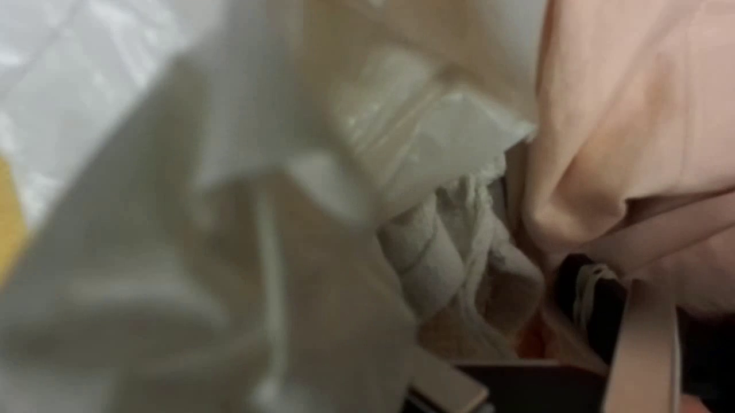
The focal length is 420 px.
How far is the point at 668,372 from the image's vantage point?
0.084m

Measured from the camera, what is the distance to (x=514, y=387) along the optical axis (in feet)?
0.285

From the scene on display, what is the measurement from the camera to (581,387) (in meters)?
0.087

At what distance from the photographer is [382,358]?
0.281 feet

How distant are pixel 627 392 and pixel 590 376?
17 mm

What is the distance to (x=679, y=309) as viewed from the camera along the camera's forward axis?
0.384 ft

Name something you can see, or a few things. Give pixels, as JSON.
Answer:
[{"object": "grey-white towel-like cloth", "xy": [428, 264]}, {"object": "pale pink cloth", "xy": [631, 143]}]

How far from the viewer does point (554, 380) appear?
0.090 metres

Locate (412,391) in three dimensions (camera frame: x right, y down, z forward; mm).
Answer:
(8, 33, 76)

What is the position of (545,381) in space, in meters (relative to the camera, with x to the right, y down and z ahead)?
(0.037, 0.037, 0.089)

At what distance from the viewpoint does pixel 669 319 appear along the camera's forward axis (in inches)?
4.32

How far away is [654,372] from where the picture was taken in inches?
3.28
